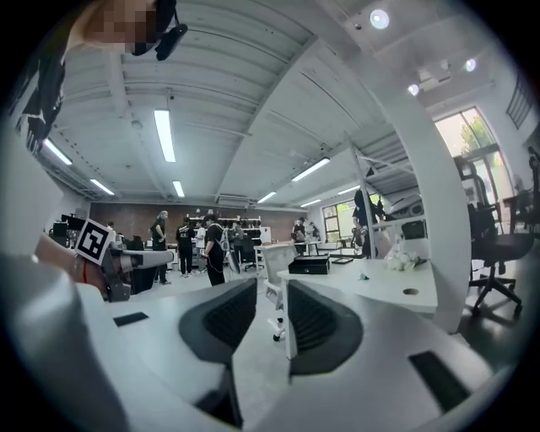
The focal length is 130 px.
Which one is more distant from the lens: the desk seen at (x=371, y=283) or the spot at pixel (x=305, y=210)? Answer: spot at pixel (x=305, y=210)
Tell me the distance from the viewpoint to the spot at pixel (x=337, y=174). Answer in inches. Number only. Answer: 157.9
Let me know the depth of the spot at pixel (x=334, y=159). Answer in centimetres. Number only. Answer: 317.3
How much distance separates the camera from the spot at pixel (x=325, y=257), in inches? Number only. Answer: 32.1
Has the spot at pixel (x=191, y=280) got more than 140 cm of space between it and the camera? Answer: Yes.
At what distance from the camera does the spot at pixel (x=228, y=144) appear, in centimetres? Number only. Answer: 239.7
